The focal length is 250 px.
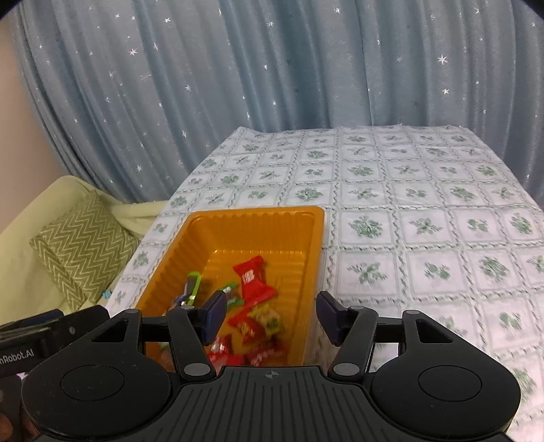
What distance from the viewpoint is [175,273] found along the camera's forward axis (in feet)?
1.128

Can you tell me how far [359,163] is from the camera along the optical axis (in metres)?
0.525

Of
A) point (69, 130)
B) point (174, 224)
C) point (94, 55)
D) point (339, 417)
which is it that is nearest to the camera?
point (339, 417)

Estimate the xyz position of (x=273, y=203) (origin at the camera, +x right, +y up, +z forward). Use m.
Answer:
(0.003, 0.060, 0.472)

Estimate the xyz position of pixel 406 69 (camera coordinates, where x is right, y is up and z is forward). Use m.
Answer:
(0.415, 0.510, 0.578)

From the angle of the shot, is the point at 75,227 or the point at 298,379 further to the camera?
the point at 75,227

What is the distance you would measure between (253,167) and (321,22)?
1.516 feet

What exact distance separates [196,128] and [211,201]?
479mm

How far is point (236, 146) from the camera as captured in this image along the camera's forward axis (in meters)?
0.730

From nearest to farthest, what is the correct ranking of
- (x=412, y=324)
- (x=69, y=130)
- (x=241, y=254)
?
(x=412, y=324) < (x=241, y=254) < (x=69, y=130)

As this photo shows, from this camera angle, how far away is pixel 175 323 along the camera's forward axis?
81 millimetres

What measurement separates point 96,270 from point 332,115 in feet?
3.509

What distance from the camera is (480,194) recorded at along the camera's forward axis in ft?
1.190

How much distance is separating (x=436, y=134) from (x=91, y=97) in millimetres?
1319

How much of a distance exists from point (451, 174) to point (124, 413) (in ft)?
1.926

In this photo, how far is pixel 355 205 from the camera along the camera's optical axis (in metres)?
0.424

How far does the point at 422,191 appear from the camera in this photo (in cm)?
41.0

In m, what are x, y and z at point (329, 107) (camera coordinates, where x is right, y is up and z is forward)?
(0.180, 0.392, 0.699)

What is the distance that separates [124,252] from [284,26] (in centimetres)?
109.8

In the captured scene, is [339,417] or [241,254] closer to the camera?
[339,417]

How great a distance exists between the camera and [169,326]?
0.257 ft

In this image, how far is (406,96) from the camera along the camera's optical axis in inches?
25.09
